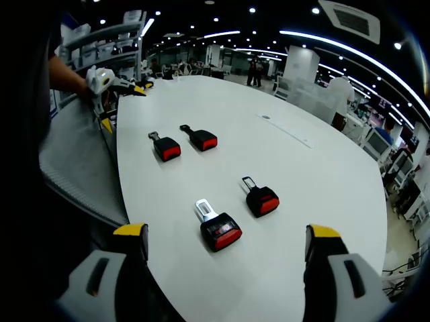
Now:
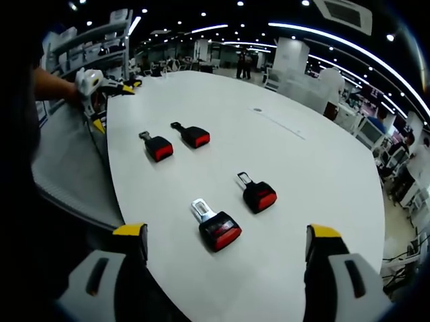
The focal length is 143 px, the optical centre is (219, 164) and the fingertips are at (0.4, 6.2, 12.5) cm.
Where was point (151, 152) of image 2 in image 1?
[159, 152]
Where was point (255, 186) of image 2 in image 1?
[259, 191]
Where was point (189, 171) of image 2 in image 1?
[194, 173]
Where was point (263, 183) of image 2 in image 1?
[266, 188]
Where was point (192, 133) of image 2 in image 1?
[200, 136]
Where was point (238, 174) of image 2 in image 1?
[243, 178]
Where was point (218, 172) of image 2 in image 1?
[224, 175]
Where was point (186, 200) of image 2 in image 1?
[190, 200]
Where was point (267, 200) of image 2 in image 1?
[270, 204]
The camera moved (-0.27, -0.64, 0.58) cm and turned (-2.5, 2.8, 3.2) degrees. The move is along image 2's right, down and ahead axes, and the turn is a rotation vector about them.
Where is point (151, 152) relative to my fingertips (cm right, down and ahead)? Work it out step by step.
Match in image 1: (159, 152)
Lens distortion: small
With the camera's turn undone = (159, 152) rotated by (2.5, -2.8, -3.2) degrees = (150, 149)
Parallax in y = 149 − 152 = -3 px, too small to triangulate
Depth by eye ≈ 28.7 cm
Right of the camera ≈ -14.9 cm
Down from the camera ≈ -2.6 cm
From the fingertips = (right, down, depth) − fingertips = (-14.9, -2.6, 28.7) − (0.4, 6.2, 12.5) = (-15.3, -8.8, 16.2) cm
If I closed now, would that point be between the fingertips? no
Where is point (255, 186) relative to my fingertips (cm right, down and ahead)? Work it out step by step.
Match in image 1: (259, 191)
Lens distortion: small
With the camera's turn undone = (259, 191) rotated by (2.5, -2.8, -3.2) degrees = (253, 182)
Parallax in y = 182 − 186 = -4 px, too small to triangulate
Depth by eye ≈ 24.1 cm
Right of the camera ≈ 6.3 cm
Down from the camera ≈ 3.9 cm
From the fingertips = (right, down, depth) − fingertips = (6.3, 3.9, 24.1) − (0.4, 6.2, 12.5) = (5.9, -2.3, 11.6) cm
If I closed now, would that point be between the fingertips? no
